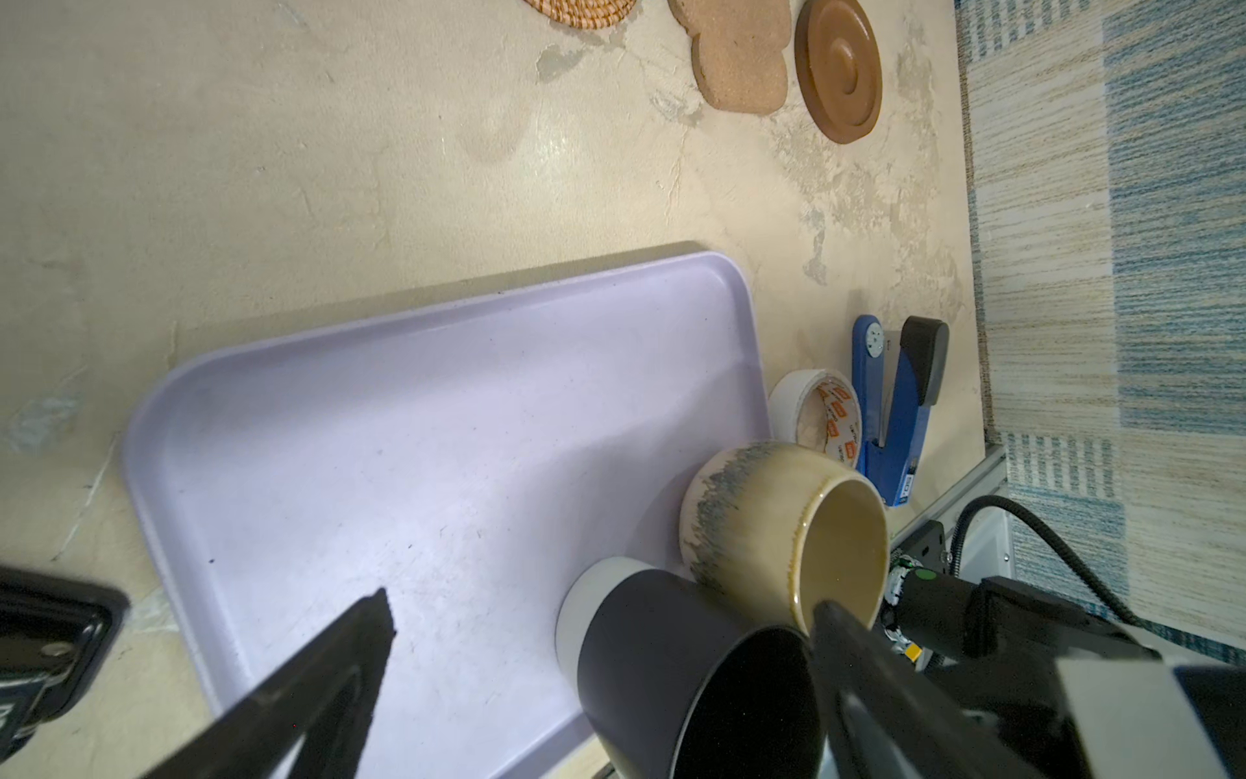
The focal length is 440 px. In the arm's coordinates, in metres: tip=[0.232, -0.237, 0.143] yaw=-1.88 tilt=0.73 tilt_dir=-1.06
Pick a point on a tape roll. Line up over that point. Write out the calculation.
Tape roll: at (819, 411)
Going straight down, the gripper lands at: (451, 506)
Error right in the image ~ 0.294 m
Error up in the image ~ 0.035 m
Image right, in the arm's axes = (cos(yaw), sin(yaw)) = (cos(-1.88), sin(-1.88)) = (-0.304, -0.953)
Image up, in the arm's axes = (-sin(yaw), cos(yaw)) = (0.953, -0.304)
Move = error right * image right + error up * image up = 0.294 * (-0.304, -0.953) + 0.035 * (0.953, -0.304) = (-0.056, -0.291) m
New position = tip + move = (0.232, -0.237) + (-0.056, -0.291) = (0.176, -0.528) m
Length of the move = sqrt((-0.056)**2 + (-0.291)**2) = 0.296 m
Lined up before moving (within 0.02 m)? 0.296 >= 0.02, so no
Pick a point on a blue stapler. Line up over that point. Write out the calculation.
Blue stapler: at (908, 426)
Going straight down, the gripper lands at: (451, 506)
Error right in the image ~ 0.346 m
Error up in the image ~ 0.023 m
Image right, in the arm's axes = (cos(yaw), sin(yaw)) = (cos(-1.88), sin(-1.88)) = (-0.304, -0.953)
Image up, in the arm's axes = (-sin(yaw), cos(yaw)) = (0.953, -0.304)
Move = error right * image right + error up * image up = 0.346 * (-0.304, -0.953) + 0.023 * (0.953, -0.304) = (-0.083, -0.337) m
New position = tip + move = (0.232, -0.237) + (-0.083, -0.337) = (0.149, -0.574) m
Length of the move = sqrt((-0.083)**2 + (-0.337)**2) = 0.347 m
Lined up before moving (within 0.02 m)? 0.347 >= 0.02, so no
